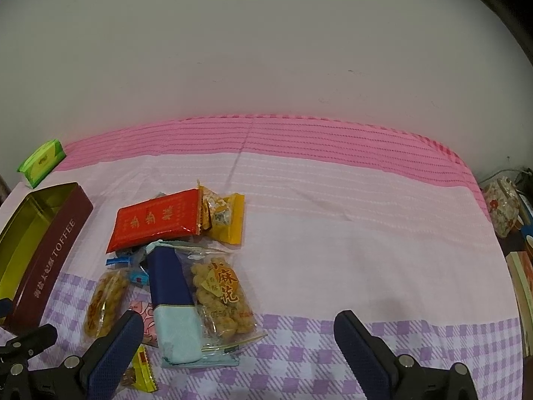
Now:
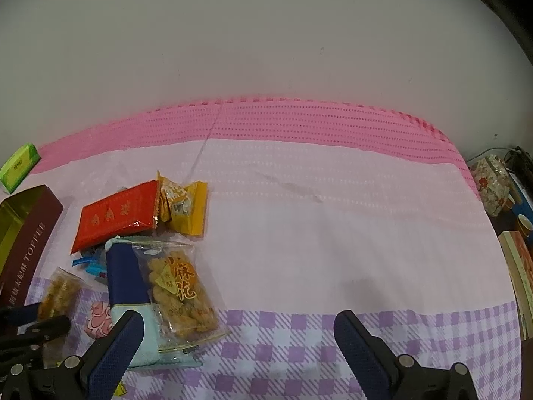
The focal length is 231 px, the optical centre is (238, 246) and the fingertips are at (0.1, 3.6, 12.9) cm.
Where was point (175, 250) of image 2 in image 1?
[216, 257]
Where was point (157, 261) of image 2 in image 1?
[201, 266]
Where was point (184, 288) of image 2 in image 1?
[228, 292]
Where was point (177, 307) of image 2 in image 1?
[221, 309]
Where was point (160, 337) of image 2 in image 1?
[203, 336]
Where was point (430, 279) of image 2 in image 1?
[443, 294]
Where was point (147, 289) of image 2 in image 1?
[191, 291]
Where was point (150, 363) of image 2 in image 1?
[192, 361]
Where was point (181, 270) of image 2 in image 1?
[225, 275]
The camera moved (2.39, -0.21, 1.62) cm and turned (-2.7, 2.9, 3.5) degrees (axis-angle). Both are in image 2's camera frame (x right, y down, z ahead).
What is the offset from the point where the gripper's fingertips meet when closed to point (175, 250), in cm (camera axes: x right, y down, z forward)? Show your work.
Match in image 1: (216, 257)
Lens distortion: small
With the camera's turn undone = (216, 257) rotated by (2.7, -2.9, -3.5) degrees = (205, 248)
Parallax in x = 205 - 175 = 30 px
Pixels from centre = 205 - 238 = -33 px
Depth = (focal length × move right - pixels from centre × move ahead) / parallax = (231 × 2.39 - (-33) × 1.62) / 30 = (552.09 - (-53.46)) / 30 = 605.55 / 30 = 20.2 cm
Right of the camera = (x - centre x) × depth / focal length = (175 - 238) × 20.2 / 231 = -5.5 cm
Down from the camera = (y - centre y) × depth / focal length = (250 - 246) × 20.2 / 231 = 0.3 cm
Offset = (right, down, depth) - fingertips = (-5.5, 0.3, 20.2) - (0.1, 3.6, 12.9) = (-5.6, -3.3, 7.3) cm
Is that point where the fingertips would close? no
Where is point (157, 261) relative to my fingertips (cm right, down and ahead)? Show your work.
Match in image 1: (201, 266)
Lens distortion: too large to triangulate
Estimated depth ≈ 17.9 cm
Right of the camera ≈ -6.5 cm
Down from the camera ≈ 1.2 cm
Offset = (right, down, depth) - fingertips = (-6.5, 1.2, 17.9) - (0.1, 3.6, 12.9) = (-6.6, -2.4, 5.0) cm
Is that point where the fingertips would close? no
